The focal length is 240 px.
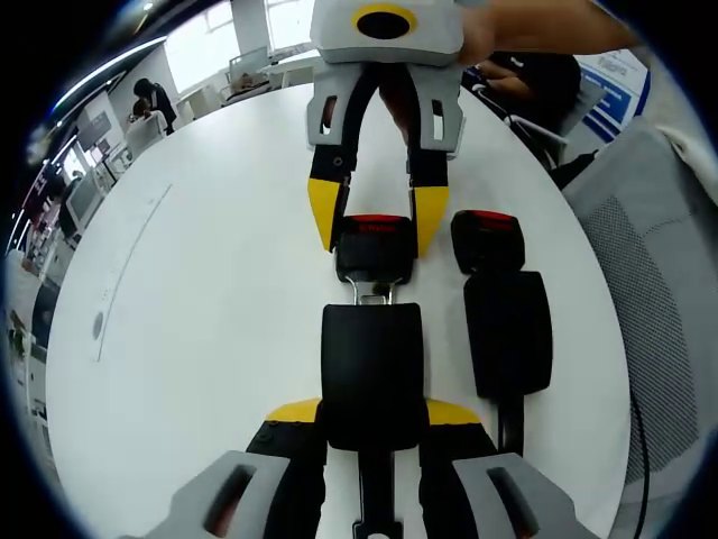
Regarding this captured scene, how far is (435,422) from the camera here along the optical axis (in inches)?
3.15

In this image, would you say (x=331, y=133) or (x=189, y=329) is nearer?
(x=331, y=133)

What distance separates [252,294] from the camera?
0.527 feet

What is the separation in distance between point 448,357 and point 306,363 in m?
0.087

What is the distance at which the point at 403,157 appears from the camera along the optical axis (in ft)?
0.767

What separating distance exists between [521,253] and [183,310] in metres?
0.267

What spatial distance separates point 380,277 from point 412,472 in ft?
0.400

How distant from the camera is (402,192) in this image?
0.205 metres

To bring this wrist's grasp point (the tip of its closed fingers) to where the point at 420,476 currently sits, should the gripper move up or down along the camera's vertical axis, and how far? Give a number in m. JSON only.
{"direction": "down", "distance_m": 0.052}

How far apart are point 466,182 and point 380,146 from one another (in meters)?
0.109

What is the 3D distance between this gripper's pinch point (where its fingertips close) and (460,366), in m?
0.057

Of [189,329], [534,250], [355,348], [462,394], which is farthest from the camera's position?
[534,250]

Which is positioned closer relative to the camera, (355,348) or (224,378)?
(355,348)

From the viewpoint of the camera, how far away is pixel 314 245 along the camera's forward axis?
0.179m

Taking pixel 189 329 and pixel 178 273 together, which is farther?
pixel 178 273

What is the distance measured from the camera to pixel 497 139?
272mm

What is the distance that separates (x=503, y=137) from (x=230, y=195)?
396mm

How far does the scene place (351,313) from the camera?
0.109 meters

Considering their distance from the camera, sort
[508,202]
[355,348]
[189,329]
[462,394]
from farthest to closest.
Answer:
1. [508,202]
2. [189,329]
3. [462,394]
4. [355,348]

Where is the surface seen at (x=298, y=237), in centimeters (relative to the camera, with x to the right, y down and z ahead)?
(-5.6, -3.9, 18.3)

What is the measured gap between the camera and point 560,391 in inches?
4.58

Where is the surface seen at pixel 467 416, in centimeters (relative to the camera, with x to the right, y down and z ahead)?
(4.1, 5.4, 8.1)

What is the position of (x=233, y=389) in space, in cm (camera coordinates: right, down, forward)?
(-8.9, 6.8, 12.8)

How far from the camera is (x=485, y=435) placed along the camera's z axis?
0.218ft

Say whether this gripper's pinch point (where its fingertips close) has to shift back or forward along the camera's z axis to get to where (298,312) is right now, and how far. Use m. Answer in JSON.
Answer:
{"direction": "forward", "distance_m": 0.038}

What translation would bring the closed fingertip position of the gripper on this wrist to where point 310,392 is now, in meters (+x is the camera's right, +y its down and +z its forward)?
(-0.038, 0.006, 0.014)

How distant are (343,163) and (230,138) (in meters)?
0.336
